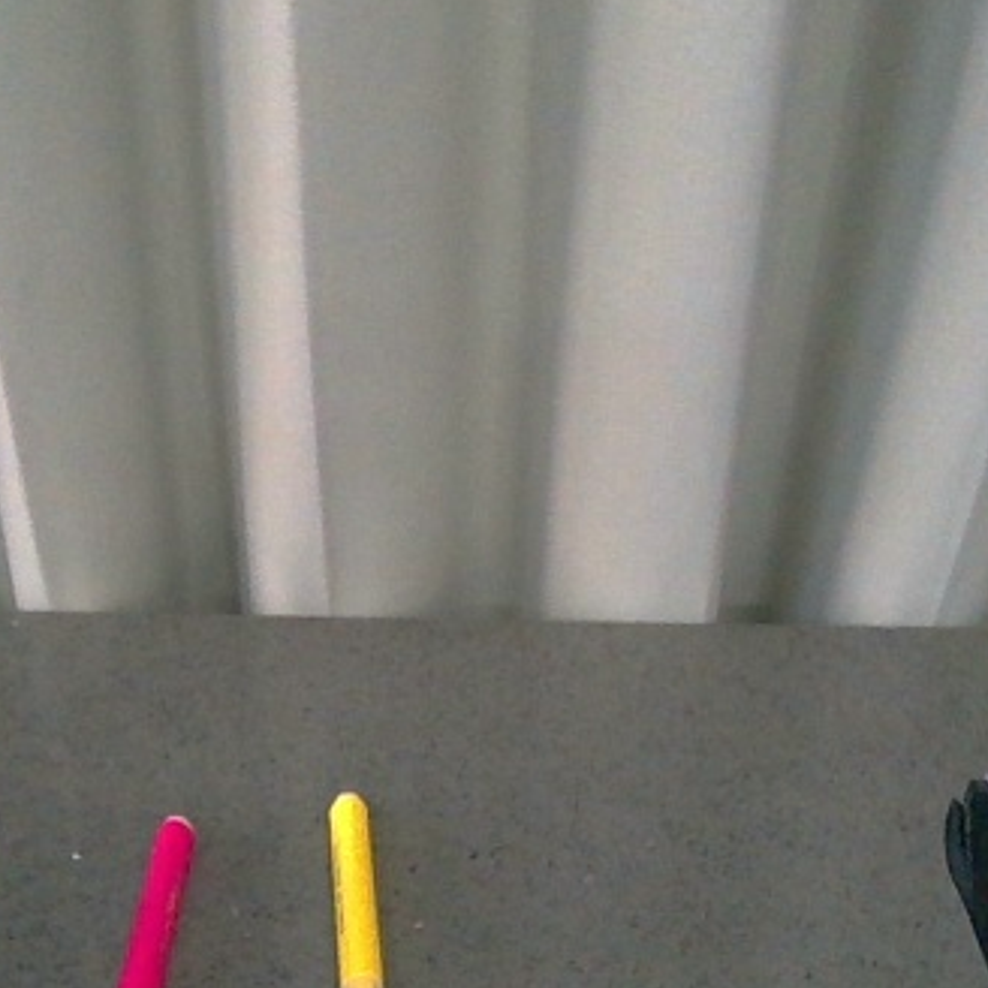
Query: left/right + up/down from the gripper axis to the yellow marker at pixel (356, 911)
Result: left: 0.6cm, down: 28.3cm
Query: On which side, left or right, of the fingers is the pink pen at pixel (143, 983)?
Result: left
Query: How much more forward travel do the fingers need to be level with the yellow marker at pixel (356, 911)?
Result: 24.7cm
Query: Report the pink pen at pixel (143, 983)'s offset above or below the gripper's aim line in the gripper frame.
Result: down: 28.2cm
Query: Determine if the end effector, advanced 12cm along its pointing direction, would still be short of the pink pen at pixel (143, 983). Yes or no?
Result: yes
